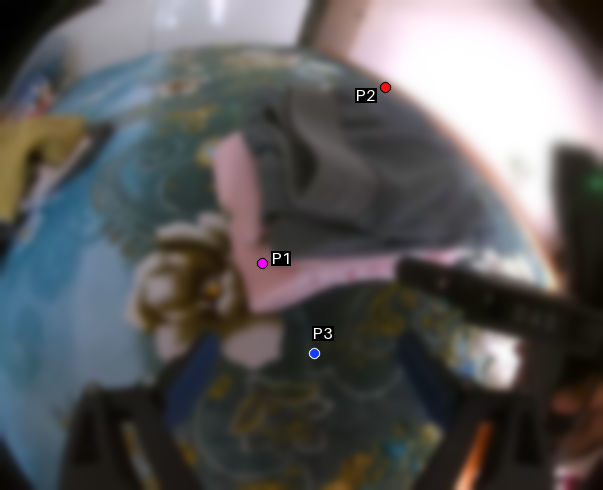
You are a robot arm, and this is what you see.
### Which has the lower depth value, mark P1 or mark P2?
mark P1

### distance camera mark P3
179mm

